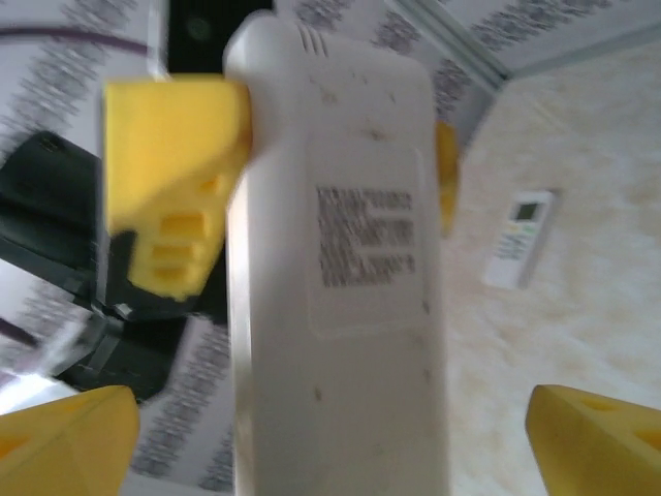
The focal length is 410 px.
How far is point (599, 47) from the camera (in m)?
0.563
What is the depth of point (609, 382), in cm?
34.7
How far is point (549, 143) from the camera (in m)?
0.554
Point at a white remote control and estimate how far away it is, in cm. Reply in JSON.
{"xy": [527, 222], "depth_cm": 49.9}
